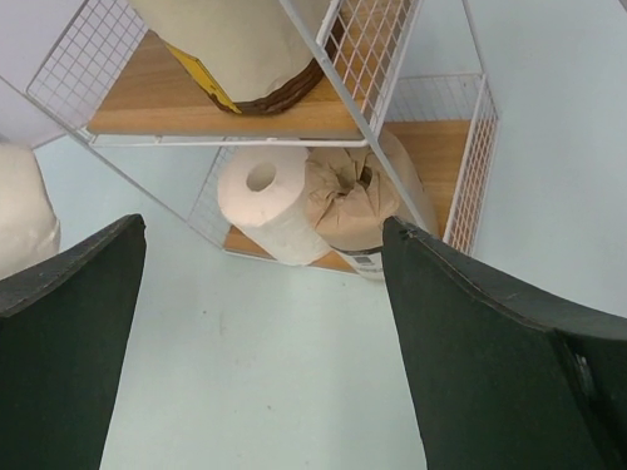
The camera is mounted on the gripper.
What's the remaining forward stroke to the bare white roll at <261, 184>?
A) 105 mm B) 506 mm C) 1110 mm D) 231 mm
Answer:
D
